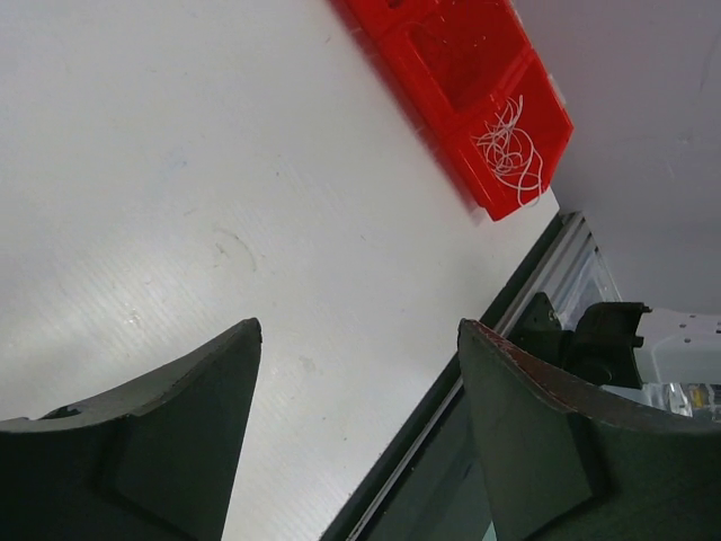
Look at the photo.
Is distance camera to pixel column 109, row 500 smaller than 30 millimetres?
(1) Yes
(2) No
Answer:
(2) No
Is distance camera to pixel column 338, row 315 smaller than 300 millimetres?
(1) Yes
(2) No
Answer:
(2) No
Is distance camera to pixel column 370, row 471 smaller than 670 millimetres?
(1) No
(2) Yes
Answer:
(2) Yes
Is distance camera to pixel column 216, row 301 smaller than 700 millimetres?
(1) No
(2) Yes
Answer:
(2) Yes
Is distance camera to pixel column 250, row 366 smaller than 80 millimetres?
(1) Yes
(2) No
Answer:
(2) No
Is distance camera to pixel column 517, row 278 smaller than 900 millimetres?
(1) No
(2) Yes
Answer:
(2) Yes
